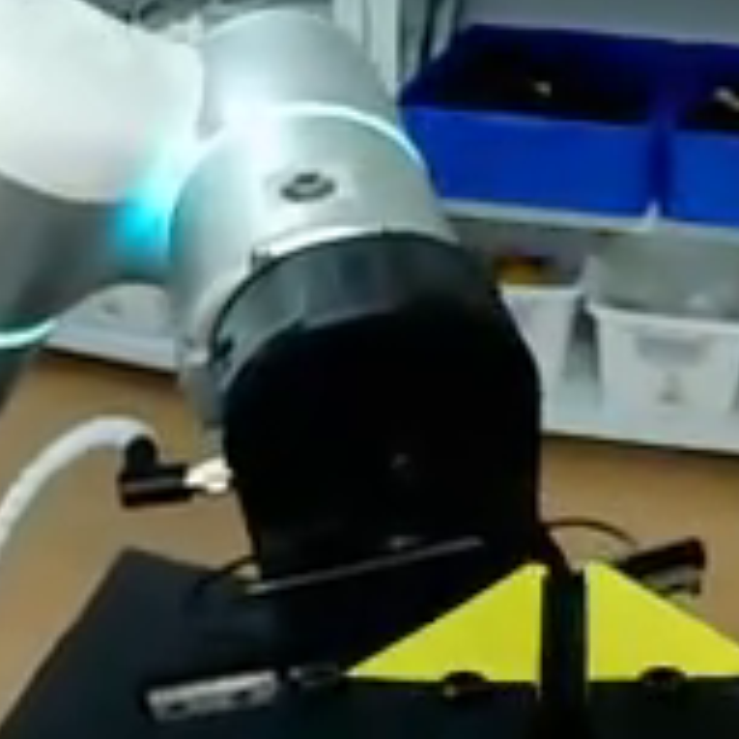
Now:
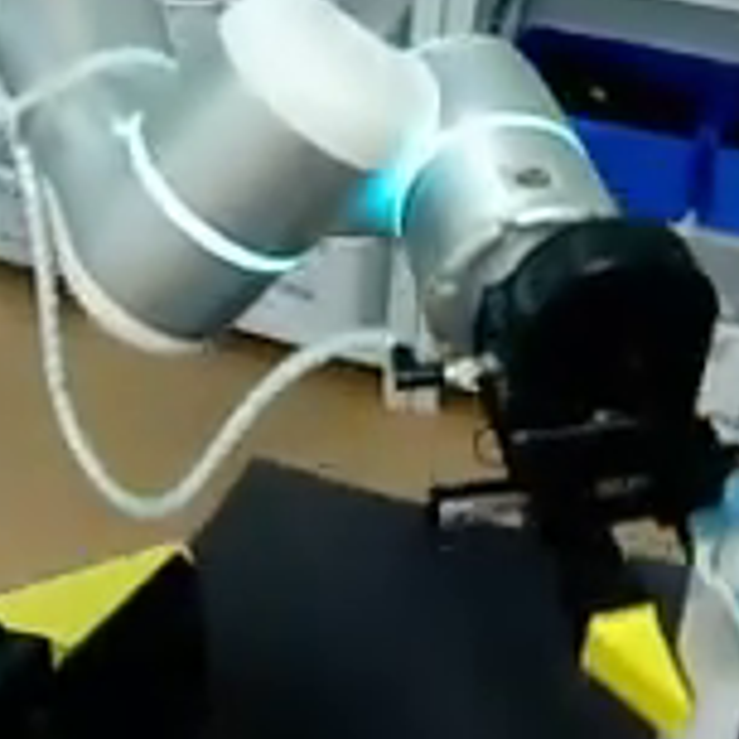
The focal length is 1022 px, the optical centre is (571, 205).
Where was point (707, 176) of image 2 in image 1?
[665, 163]
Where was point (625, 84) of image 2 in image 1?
[570, 75]
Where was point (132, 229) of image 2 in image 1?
out of view
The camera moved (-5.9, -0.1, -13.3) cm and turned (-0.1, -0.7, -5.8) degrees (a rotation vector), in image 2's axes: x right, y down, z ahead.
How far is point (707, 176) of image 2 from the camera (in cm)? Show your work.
In image 1: (665, 163)
Lens distortion: small
Corrected for the turn = (665, 163) rotated by (0.1, 0.7, 5.8) degrees = (681, 172)
Shift in x = 681 - 707 = -26 px
Pixels from centre = 681 - 571 = 110 px
Depth = (focal length × move right - pixels from centre × move ahead) / shift = (1022 × (-5.9) - 110 × (-13.3)) / (-26) = (-6029.8 - (-1463)) / (-26) = -4566.8 / (-26) = 175.6 cm
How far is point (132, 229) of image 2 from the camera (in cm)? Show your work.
In image 1: out of view, so can't triangulate
Estimated depth ≈ 40.8 cm
